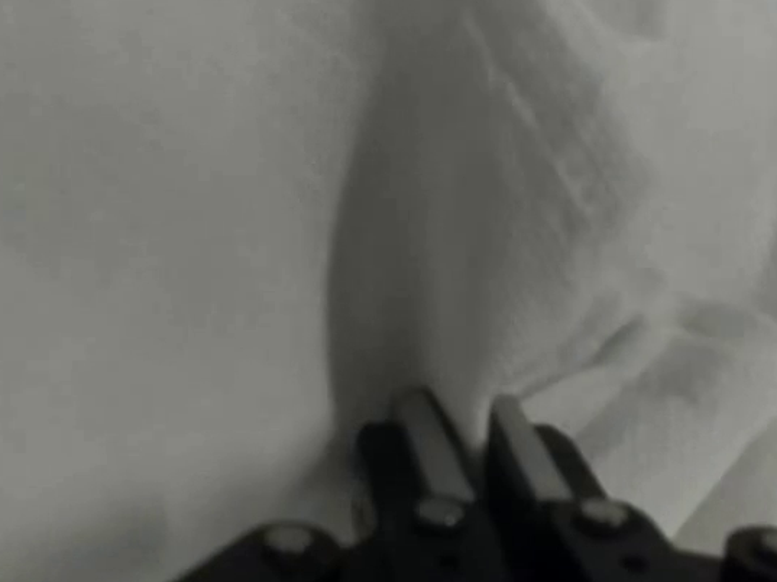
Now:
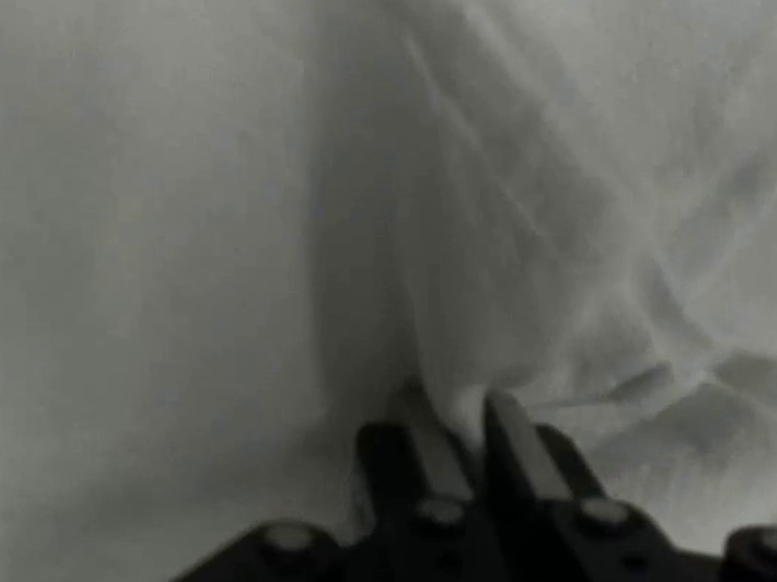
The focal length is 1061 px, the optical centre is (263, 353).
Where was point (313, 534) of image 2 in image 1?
on the gripper
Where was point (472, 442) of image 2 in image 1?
moved
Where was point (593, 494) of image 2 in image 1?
on the gripper
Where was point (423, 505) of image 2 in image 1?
on the gripper
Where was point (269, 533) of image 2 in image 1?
on the gripper
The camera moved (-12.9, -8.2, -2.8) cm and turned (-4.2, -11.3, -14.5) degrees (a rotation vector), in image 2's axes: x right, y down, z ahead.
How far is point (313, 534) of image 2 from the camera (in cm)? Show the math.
Match in image 1: it moves with the camera, so can't triangulate
Depth by eye ≈ 12.1 cm
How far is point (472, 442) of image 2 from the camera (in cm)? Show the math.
Match in image 1: it moved, so can't triangulate
Depth by eye ≈ 16.7 cm
